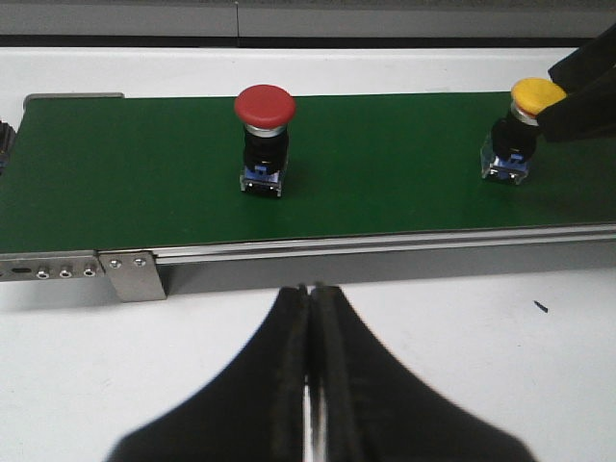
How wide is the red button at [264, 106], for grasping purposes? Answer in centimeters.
It measures about 3.7 centimeters.

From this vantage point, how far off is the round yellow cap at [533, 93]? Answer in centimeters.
Looks like 31.7 centimeters.

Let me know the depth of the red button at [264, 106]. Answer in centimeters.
29.0 centimeters, roughly.

